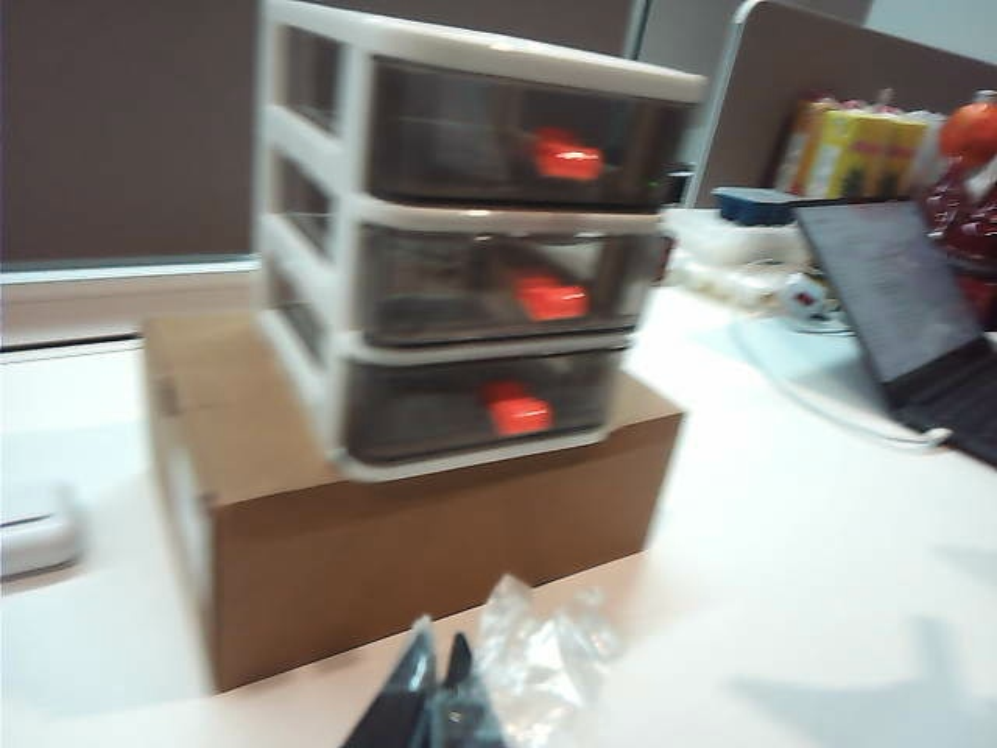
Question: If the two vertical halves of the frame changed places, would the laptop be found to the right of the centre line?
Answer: no

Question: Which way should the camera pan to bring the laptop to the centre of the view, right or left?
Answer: right

